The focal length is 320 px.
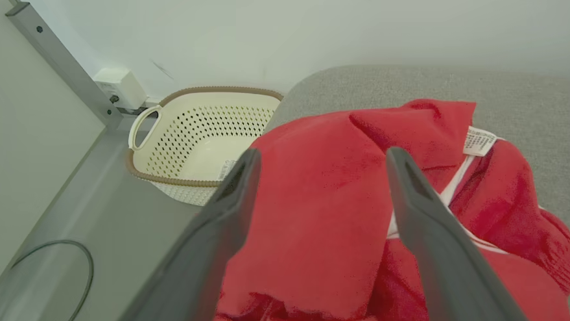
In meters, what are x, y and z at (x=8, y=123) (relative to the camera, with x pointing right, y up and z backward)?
(-0.472, 0.064, -0.561)

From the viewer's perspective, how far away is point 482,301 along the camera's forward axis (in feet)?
0.189

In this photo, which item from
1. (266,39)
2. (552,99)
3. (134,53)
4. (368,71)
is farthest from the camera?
(134,53)

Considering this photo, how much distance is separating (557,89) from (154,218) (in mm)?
625

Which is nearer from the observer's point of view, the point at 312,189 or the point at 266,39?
the point at 312,189

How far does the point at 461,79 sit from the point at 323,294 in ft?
0.802

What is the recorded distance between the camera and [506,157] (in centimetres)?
16.9

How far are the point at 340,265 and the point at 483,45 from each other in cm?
39.1

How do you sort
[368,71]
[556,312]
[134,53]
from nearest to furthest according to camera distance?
1. [556,312]
2. [368,71]
3. [134,53]

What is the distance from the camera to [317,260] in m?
0.134

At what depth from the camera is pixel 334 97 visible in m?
0.293

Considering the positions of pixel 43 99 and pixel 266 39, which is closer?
pixel 266 39

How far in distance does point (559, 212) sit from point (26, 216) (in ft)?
2.569

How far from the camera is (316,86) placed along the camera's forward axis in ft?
1.019

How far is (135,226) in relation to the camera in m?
0.600

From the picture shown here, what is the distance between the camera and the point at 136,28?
549 millimetres

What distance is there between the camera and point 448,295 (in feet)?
0.207

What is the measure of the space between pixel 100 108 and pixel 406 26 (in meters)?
0.646

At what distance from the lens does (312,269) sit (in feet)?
0.436

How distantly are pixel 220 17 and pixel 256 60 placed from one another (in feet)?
0.286

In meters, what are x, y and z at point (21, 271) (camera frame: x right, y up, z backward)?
(-0.450, -0.188, -0.582)

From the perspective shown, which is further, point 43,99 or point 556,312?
point 43,99

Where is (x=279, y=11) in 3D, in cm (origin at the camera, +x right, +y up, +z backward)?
(-1.1, 21.4, -43.7)
